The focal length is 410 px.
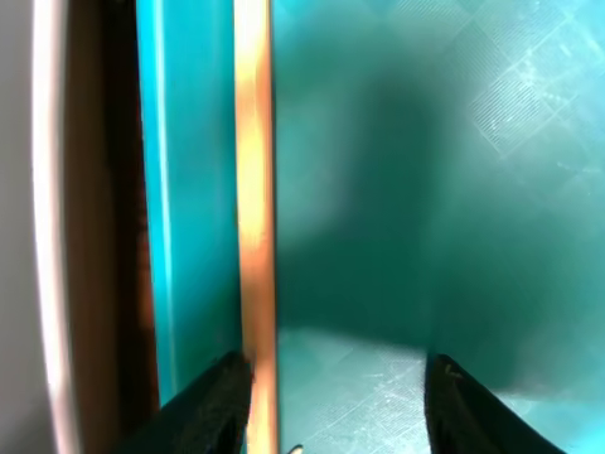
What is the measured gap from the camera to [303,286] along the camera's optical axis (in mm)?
98

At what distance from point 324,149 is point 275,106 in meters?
0.014

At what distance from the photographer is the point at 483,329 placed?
90 mm

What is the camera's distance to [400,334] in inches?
3.73

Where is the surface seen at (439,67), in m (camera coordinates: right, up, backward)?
(0.028, 0.032, -0.081)

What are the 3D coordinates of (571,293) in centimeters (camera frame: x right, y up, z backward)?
(5.8, -1.4, -8.3)

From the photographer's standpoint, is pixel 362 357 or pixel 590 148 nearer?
pixel 590 148

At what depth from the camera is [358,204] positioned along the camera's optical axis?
0.091 meters

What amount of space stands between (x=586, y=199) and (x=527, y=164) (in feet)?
0.046

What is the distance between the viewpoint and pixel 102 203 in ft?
0.305

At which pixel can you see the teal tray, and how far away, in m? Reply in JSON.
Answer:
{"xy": [527, 164], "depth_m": 0.080}

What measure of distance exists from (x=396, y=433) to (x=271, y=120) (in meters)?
0.081

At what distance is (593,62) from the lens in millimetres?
74

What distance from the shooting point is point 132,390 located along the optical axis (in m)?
0.107

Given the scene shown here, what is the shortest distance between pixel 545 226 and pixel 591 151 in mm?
17

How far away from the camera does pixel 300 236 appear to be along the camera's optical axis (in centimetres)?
9.6

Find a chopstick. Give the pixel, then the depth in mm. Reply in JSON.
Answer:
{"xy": [253, 189], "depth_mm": 91}
